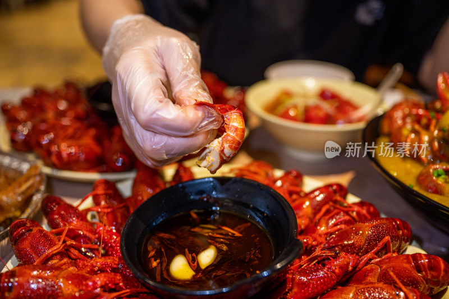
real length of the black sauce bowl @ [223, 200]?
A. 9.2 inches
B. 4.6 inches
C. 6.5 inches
B
